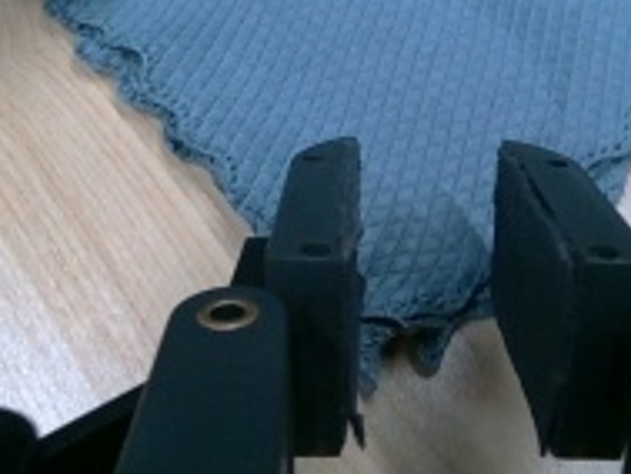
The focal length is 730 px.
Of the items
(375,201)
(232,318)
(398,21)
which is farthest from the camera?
(398,21)

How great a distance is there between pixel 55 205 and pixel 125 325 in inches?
1.04

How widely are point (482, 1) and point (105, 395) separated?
0.293 feet

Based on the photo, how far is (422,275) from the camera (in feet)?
0.324

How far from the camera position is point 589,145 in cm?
10.6

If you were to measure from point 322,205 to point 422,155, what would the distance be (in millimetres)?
34

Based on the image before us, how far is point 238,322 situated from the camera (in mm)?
67

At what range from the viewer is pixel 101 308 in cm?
11.7

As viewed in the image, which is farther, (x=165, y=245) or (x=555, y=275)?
(x=165, y=245)

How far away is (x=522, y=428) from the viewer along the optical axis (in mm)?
102

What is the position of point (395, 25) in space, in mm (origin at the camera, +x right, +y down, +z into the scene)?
(14, -37, 124)

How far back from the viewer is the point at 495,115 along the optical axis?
110 millimetres

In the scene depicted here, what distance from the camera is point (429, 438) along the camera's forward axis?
4.04 inches

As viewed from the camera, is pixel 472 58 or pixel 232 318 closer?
pixel 232 318

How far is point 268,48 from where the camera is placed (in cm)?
12.5

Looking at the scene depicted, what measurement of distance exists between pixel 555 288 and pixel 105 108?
0.306 ft

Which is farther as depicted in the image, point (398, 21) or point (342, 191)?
point (398, 21)

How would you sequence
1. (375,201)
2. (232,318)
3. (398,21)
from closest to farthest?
1. (232,318)
2. (375,201)
3. (398,21)

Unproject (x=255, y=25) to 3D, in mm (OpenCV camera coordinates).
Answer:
(-11, -38, 129)

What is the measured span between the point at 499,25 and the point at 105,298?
79 millimetres

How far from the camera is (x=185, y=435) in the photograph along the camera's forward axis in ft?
0.180

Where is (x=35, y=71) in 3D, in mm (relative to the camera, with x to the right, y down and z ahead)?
(-53, -32, 140)

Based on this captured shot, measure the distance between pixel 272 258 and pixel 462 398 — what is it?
0.047m
